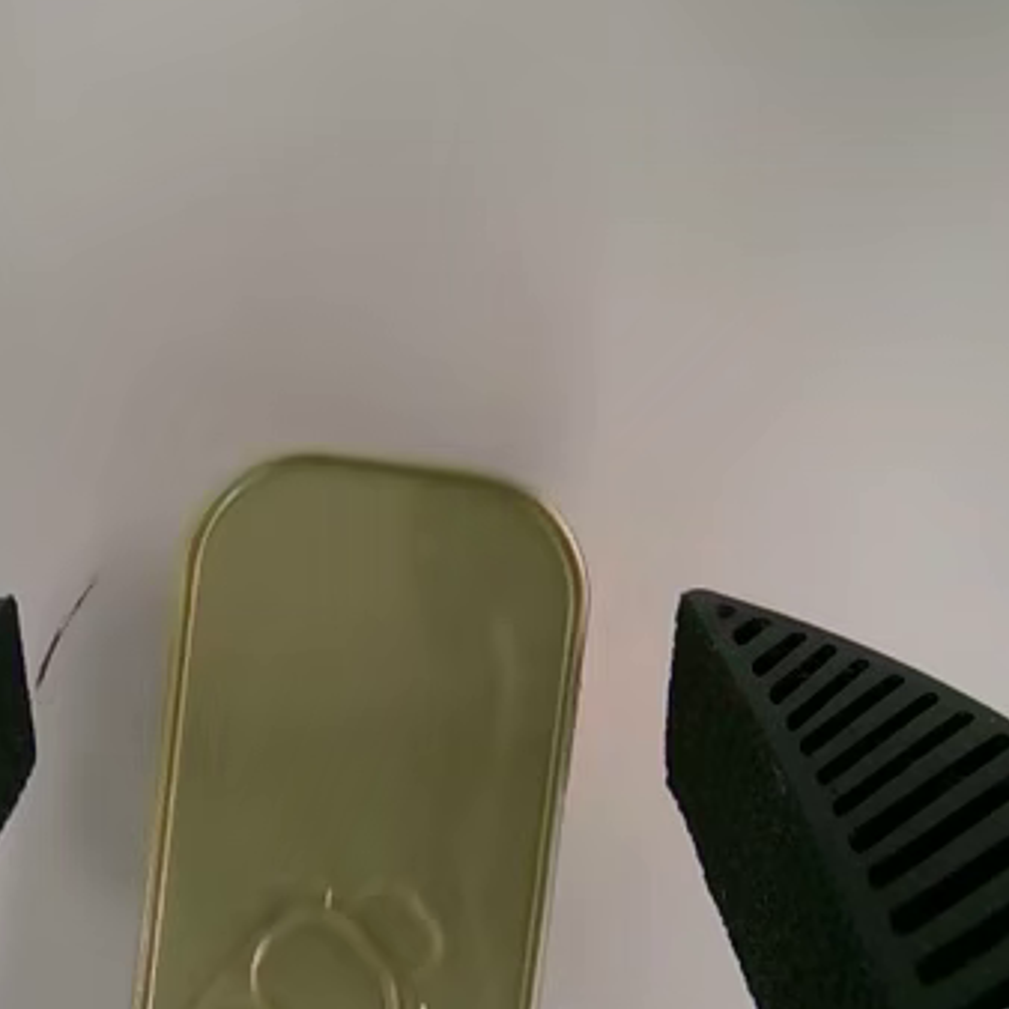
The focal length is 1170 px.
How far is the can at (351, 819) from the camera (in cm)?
20.8
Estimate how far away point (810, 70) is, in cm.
19.8
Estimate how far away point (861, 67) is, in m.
0.197
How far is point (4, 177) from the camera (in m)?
0.207
